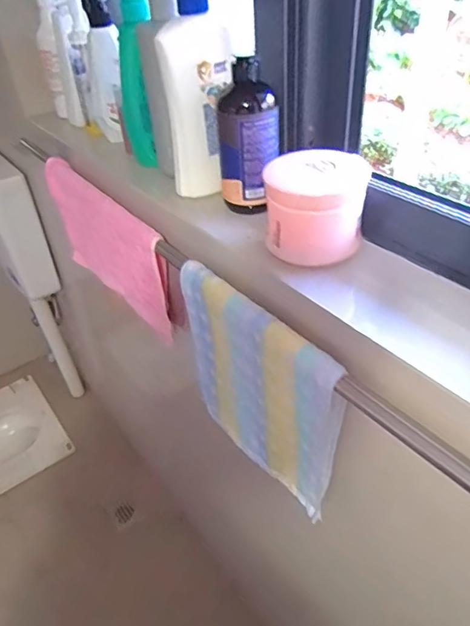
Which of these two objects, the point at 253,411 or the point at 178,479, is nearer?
the point at 253,411

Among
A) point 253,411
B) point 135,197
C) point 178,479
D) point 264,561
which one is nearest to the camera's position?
point 253,411

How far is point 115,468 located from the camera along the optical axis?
1502 millimetres

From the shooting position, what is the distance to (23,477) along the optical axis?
154.3 centimetres

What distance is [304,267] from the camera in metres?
0.507

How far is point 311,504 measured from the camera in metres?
0.549

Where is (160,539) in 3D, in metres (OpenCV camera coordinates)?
(-0.208, 0.635, 1.365)

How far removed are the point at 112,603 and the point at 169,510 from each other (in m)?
0.264

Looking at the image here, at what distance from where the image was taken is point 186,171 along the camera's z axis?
620mm

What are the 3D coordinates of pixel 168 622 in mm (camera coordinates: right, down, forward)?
(-169, 790, 1243)

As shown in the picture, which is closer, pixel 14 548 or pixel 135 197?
pixel 135 197

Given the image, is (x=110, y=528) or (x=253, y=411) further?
(x=110, y=528)

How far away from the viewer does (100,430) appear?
1641 millimetres

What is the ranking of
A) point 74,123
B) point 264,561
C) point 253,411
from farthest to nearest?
point 264,561 → point 74,123 → point 253,411

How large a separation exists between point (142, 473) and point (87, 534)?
0.712ft

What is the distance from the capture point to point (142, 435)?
1.557 metres

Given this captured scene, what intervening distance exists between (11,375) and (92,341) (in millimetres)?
402

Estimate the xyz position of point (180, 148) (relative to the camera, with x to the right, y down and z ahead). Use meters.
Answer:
(-0.067, -0.204, 0.605)

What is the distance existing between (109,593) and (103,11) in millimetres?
1324

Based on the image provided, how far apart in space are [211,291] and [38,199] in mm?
834

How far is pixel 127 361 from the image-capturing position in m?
1.742

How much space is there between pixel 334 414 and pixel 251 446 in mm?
169

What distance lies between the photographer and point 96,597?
1281 millimetres
